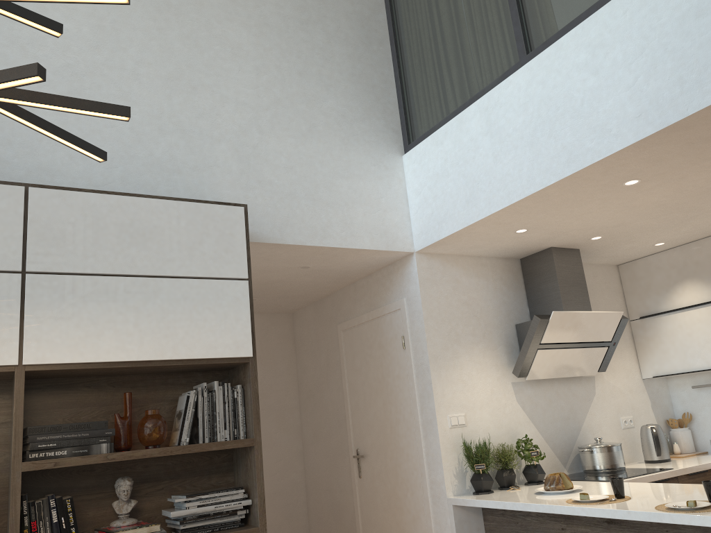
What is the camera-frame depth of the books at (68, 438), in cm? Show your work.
Edges: (23, 444), (114, 436)
True size across the view: about 39.5 cm
Size in the image = sqrt((114 - 23)^2 + (444 - 436)^2) = 91 px
Focal length: about 620 px
Distance = focal length * true size / size in the image = 620 * 39.5 / 91 = 269.1 cm
